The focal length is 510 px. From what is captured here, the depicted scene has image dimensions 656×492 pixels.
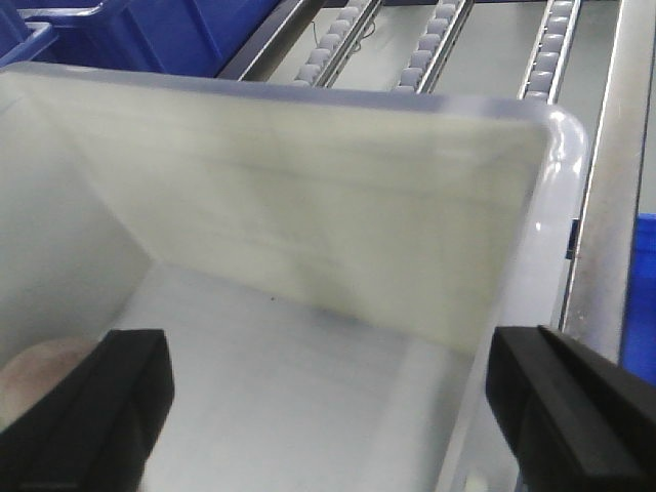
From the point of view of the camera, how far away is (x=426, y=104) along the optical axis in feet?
0.717

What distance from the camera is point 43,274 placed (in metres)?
0.408

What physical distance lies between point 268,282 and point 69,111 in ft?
0.634

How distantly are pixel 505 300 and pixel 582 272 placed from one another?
0.684 feet

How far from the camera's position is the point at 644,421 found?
2.92 inches

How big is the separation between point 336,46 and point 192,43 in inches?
7.21

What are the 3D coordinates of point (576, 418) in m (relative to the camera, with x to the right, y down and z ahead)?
(0.040, 0.030, 0.081)

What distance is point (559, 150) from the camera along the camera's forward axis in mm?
188

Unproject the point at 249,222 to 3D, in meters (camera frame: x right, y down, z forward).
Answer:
(-0.054, -0.005, 0.361)

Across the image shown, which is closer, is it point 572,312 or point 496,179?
point 496,179

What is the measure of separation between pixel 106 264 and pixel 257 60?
0.361 meters

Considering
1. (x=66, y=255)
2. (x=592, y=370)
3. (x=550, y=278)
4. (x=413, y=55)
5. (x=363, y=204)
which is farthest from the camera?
(x=413, y=55)

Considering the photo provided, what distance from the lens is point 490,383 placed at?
11.2 centimetres

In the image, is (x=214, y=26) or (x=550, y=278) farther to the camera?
(x=214, y=26)

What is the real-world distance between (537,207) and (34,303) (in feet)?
1.282

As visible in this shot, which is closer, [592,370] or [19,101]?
[592,370]

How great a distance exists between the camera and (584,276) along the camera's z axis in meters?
0.332

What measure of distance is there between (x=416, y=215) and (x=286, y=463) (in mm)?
200

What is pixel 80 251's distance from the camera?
42.8 cm

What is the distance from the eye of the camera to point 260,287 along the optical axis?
43.7 cm

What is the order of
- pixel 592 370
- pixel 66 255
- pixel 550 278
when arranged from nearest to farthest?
pixel 592 370, pixel 550 278, pixel 66 255

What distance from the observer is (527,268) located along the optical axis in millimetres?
164

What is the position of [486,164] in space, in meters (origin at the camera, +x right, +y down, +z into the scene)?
(0.071, -0.029, 0.222)
